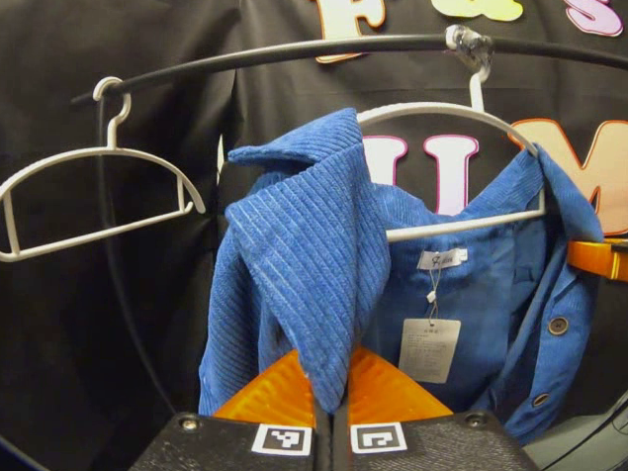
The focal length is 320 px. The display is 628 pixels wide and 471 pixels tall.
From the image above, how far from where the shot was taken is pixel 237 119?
78.3 cm

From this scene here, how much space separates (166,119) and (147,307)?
487 millimetres

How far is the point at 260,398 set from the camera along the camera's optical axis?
3.77 inches

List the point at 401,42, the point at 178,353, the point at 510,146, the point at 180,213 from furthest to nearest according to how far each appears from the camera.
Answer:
the point at 178,353 → the point at 510,146 → the point at 180,213 → the point at 401,42

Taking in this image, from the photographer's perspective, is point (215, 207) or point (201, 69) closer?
point (201, 69)

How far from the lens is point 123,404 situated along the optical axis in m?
0.522

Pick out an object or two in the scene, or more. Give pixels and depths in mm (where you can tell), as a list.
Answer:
- black rail [290,49]: 224 mm
- blue corduroy shirt [300,270]
- paper tag [429,350]
- black upright post [117,250]
- empty white hanger [77,206]

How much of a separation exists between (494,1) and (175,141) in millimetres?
869

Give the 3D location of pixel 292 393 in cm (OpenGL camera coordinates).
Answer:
(-0.8, -6.4, -10.0)

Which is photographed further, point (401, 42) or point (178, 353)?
point (178, 353)

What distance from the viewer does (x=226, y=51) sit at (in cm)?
72.1

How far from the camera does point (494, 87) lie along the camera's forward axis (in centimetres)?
53.4

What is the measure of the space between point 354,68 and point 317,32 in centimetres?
16.9

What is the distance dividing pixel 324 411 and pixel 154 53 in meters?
0.740

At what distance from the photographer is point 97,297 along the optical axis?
0.478 metres

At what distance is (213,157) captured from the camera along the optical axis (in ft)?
2.521

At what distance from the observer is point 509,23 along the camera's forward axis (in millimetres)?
469

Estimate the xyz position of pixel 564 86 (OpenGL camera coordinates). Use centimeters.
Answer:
(55.9, 35.6, -46.3)
